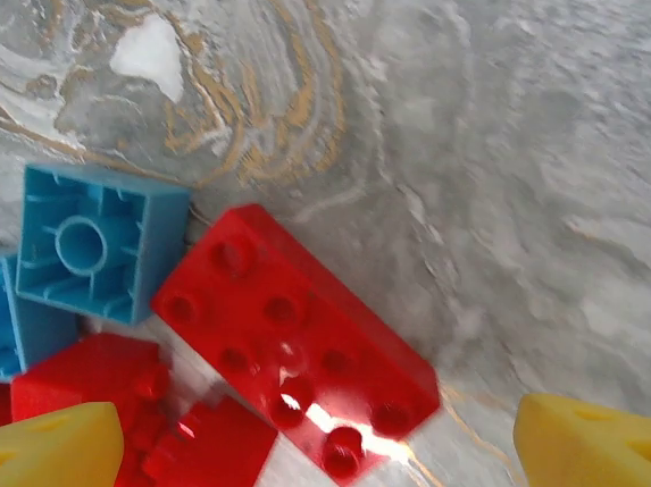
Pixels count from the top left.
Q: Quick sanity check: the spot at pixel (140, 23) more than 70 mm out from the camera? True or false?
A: True.
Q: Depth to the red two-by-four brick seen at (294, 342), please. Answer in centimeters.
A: Roughly 9.7 cm from the viewpoint.
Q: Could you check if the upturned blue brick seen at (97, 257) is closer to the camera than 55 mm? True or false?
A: False.
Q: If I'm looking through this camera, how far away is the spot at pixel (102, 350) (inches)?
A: Maybe 4.6 in.
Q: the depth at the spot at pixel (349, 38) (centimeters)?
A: About 10.4 cm from the camera.
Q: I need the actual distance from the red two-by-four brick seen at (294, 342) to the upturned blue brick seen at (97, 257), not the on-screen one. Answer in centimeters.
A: Close to 5.1 cm.
